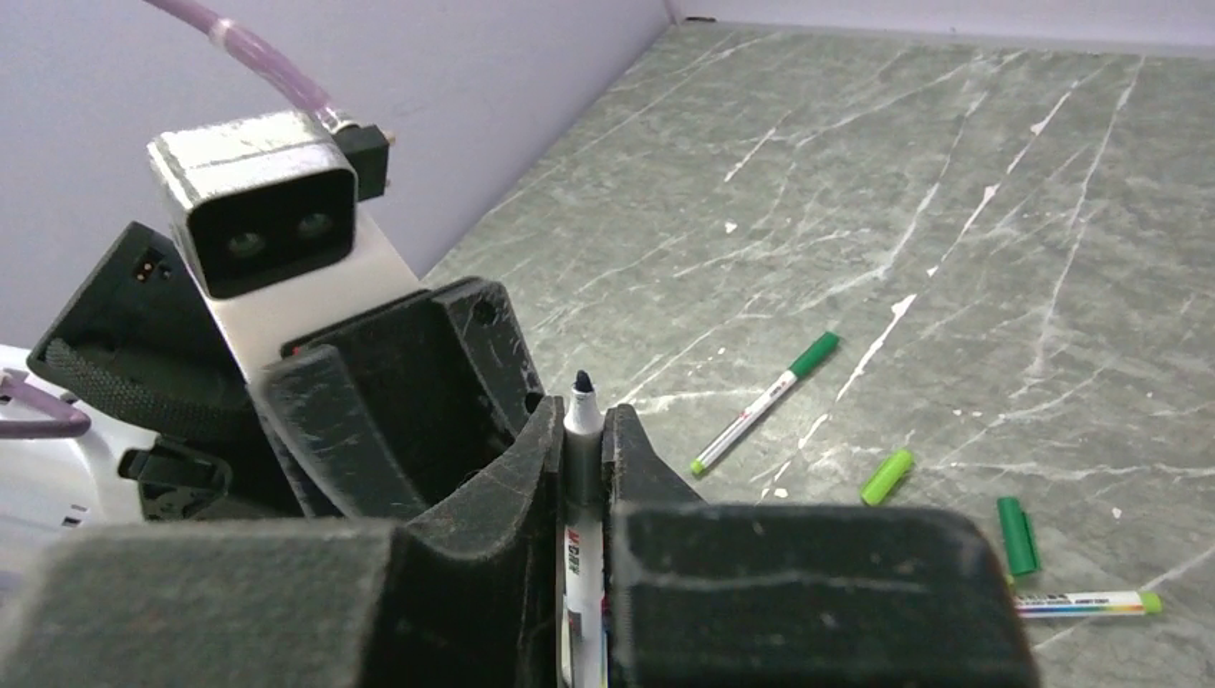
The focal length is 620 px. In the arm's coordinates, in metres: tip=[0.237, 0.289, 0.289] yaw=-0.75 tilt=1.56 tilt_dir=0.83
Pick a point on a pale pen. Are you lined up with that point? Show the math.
Pale pen: at (580, 432)
Going straight down, the gripper lands at: (821, 666)
Error right in the image ≈ 0.008 m, after correcting for the viewing angle (in raw pixels, the point is left of the landing spot)
Error up in the image ≈ -0.016 m, after correcting for the viewing angle (in raw pixels, the point is above the landing spot)
Image right, in the arm's axes = (cos(yaw), sin(yaw)) = (cos(-0.75), sin(-0.75)) = (0.732, -0.682)
Image up, in the arm's axes = (-sin(yaw), cos(yaw)) = (0.682, 0.732)
Move = error right × image right + error up × image up = 0.008 × (0.732, -0.682) + (-0.016) × (0.682, 0.732) = (-0.005, -0.017) m
Target = tip + move = (0.237, 0.289) + (-0.005, -0.017) = (0.232, 0.272) m
Distance to move = √((-0.005)² + (-0.017)²) = 0.018 m
Lined up (within 0.02 m)? 0.018 < 0.02, so yes
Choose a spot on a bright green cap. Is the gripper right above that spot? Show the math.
Bright green cap: at (886, 478)
Going straight down, the gripper lands at: (821, 666)
Error right in the image ≈ 0.061 m
Error up in the image ≈ 0.098 m
Image right, in the arm's axes = (cos(yaw), sin(yaw)) = (cos(-0.75), sin(-0.75)) = (0.732, -0.682)
Image up, in the arm's axes = (-sin(yaw), cos(yaw)) = (0.682, 0.732)
Move = error right × image right + error up × image up = 0.061 × (0.732, -0.682) + 0.098 × (0.682, 0.732) = (0.111, 0.030) m
Target = tip + move = (0.237, 0.289) + (0.111, 0.030) = (0.348, 0.319) m
Distance to move = √(0.111² + 0.030²) = 0.115 m
Lined up (within 0.02 m)? 0.115 ≥ 0.02, so no
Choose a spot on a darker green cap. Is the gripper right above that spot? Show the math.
Darker green cap: at (1015, 535)
Going straight down, the gripper lands at: (821, 666)
Error right in the image ≈ 0.116 m
Error up in the image ≈ 0.052 m
Image right, in the arm's axes = (cos(yaw), sin(yaw)) = (cos(-0.75), sin(-0.75)) = (0.732, -0.682)
Image up, in the arm's axes = (-sin(yaw), cos(yaw)) = (0.682, 0.732)
Move = error right × image right + error up × image up = 0.116 × (0.732, -0.682) + 0.052 × (0.682, 0.732) = (0.120, -0.041) m
Target = tip + move = (0.237, 0.289) + (0.120, -0.041) = (0.357, 0.248) m
Distance to move = √(0.120² + (-0.041)²) = 0.127 m
Lined up (within 0.02 m)? 0.127 ≥ 0.02, so no
